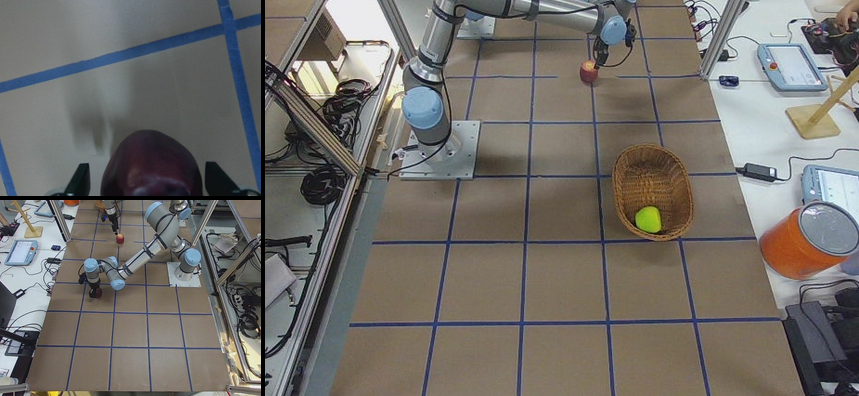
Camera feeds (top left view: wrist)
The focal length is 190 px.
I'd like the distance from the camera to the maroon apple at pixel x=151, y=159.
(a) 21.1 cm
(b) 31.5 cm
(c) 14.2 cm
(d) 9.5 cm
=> c
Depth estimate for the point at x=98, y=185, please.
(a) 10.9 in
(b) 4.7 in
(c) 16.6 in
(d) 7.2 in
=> d
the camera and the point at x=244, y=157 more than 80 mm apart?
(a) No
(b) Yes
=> b
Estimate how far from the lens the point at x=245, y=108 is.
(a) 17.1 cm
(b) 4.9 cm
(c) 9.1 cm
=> a
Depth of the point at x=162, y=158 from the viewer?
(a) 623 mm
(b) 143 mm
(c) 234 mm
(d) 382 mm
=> b
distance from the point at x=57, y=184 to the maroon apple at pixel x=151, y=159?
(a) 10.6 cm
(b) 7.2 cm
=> a
